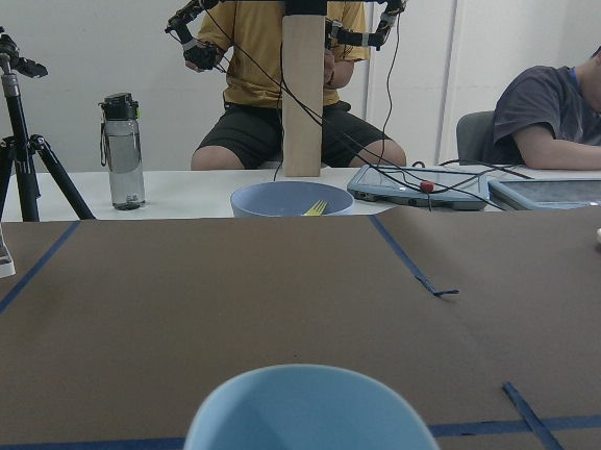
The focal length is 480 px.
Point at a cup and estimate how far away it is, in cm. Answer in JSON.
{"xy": [308, 421], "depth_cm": 19.6}
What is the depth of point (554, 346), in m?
0.384
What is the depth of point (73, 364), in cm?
36.3
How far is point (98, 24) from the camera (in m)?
2.248
